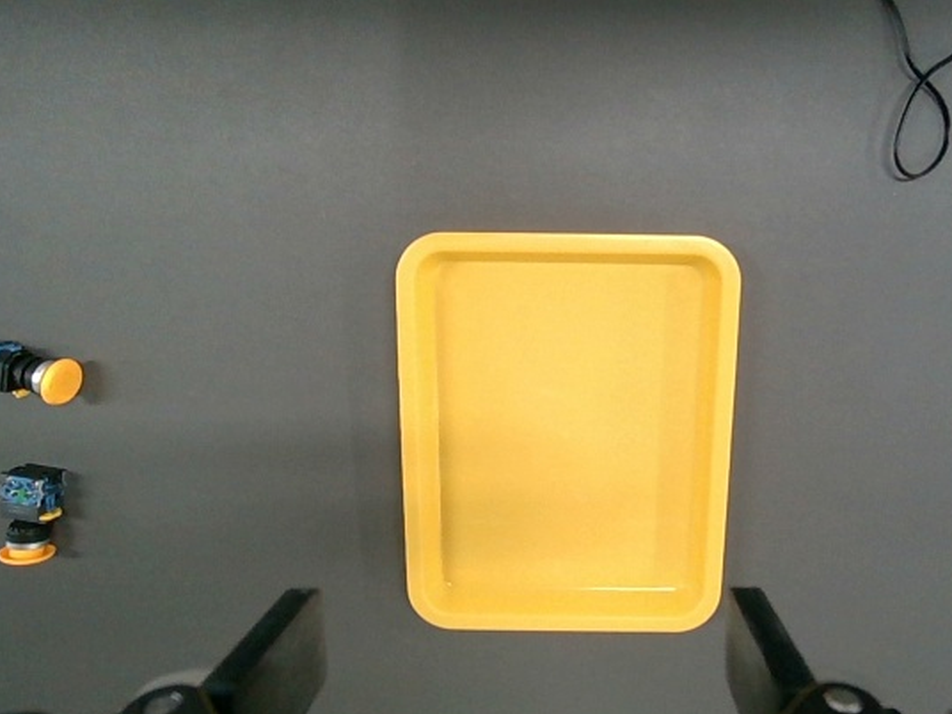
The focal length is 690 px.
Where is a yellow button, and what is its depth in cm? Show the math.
Pixel: (61, 384)
Edge pixels: (61, 359), (61, 404)
Span in the image = 404 - 359 = 45 px
Real span: about 3.7 cm
Distance from the camera = focal length * real span / span in the image = 690 * 3.7 / 45 = 56.7 cm
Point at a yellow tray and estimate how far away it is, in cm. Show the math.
Pixel: (565, 359)
Edge pixels: (568, 235), (568, 629)
Span in the image = 629 - 235 = 394 px
Real span: about 33.1 cm
Distance from the camera = focal length * real span / span in the image = 690 * 33.1 / 394 = 58.0 cm
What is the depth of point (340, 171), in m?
0.539
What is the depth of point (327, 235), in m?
0.549
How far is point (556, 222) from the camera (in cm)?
54.3
